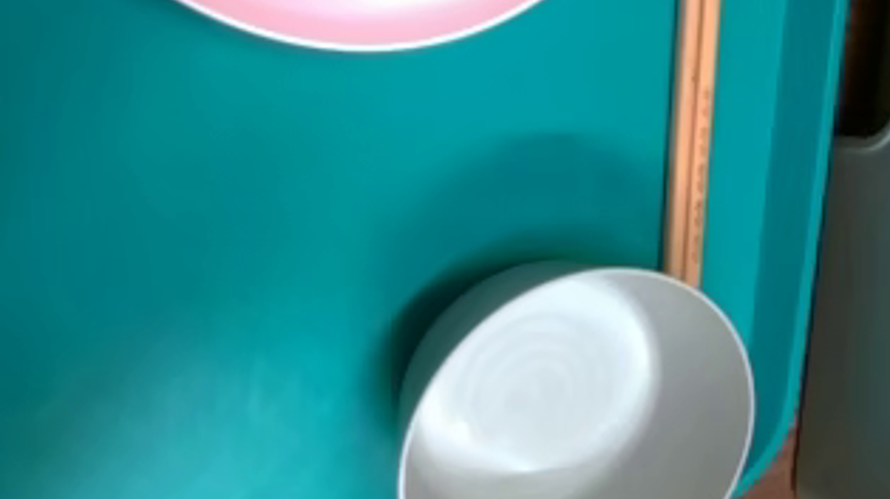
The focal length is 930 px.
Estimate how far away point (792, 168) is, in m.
0.33
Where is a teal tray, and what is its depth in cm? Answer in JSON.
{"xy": [140, 219], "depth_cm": 25.6}
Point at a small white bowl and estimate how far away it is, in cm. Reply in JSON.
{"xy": [582, 384], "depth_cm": 32.6}
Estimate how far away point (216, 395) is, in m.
0.28
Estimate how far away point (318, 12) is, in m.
0.24
